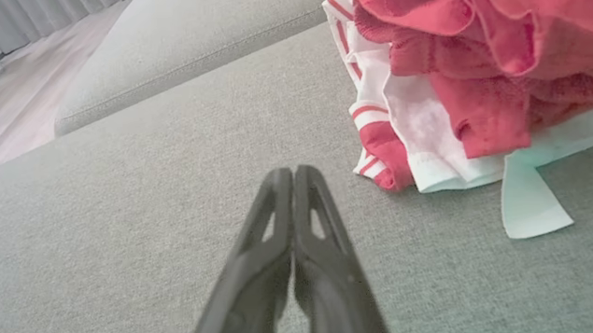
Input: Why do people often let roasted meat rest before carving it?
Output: So it keeps more of its juices
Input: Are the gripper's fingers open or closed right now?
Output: The gripper's fingers look closed, with their tips together.
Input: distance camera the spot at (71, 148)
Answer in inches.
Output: The camera is 17.3 inches from the spot at (71, 148).
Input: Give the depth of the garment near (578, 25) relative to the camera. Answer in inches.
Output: Looks like 5.6 inches.
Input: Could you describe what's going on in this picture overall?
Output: A dark gripper points out over a grey upholstered surface that looks like a sofa. At the upper right there is a pile of red, white and pale mint fabric, some of it with red stripes. Part of a pale floor and some grey folds are visible in the upper left corner.
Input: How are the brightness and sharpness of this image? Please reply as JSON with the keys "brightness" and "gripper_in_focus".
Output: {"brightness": "bright", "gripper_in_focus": false}
